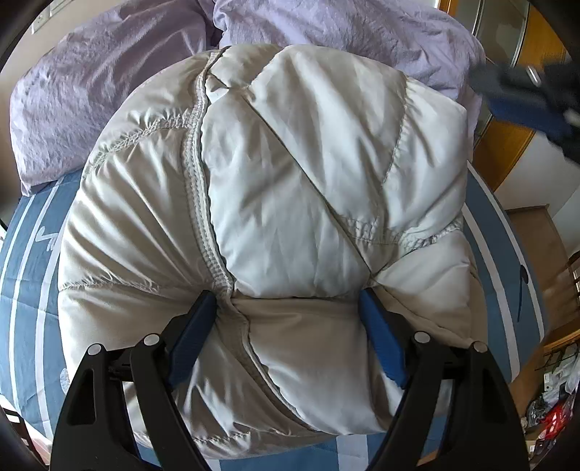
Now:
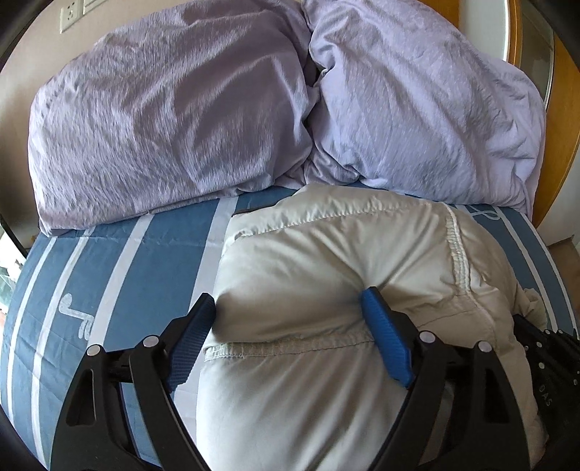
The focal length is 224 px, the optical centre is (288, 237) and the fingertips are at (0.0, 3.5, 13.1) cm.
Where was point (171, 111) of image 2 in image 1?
[111, 81]
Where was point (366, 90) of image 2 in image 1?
[246, 41]
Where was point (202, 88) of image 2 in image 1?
[131, 62]
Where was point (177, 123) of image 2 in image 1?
[115, 89]
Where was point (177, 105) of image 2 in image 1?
[115, 77]
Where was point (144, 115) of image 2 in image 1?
[94, 87]
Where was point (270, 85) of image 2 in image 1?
[179, 51]
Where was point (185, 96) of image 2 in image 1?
[120, 70]
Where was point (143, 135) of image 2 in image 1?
[94, 101]
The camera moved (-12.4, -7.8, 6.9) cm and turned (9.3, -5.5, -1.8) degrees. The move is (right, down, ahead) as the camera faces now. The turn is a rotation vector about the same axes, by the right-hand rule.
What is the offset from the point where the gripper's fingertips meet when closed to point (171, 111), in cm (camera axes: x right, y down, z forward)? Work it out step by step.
Same point in image 1: (111, 81)
Lens distortion: too large to triangulate
Depth by eye ~ 20.5 cm
Right of the camera ~ -13.8 cm
Down from the camera ~ -14.8 cm
From the fingertips = (right, down, depth) - fingertips = (-13.8, -14.8, 20.5) - (0.0, 3.5, 13.1) = (-13.8, -18.3, 7.4) cm
If I closed now, would that point be between the fingertips? no
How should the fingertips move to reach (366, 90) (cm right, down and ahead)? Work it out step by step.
Same point in image 1: (246, 41)
Lens distortion: too large to triangulate
Depth by eye ~ 21.5 cm
Right of the camera ~ 9.4 cm
Down from the camera ~ -17.7 cm
From the fingertips = (right, down, depth) - fingertips = (9.4, -17.7, 21.5) - (0.0, 3.5, 13.1) = (9.4, -21.2, 8.4) cm
If I closed now, would that point be between the fingertips? no
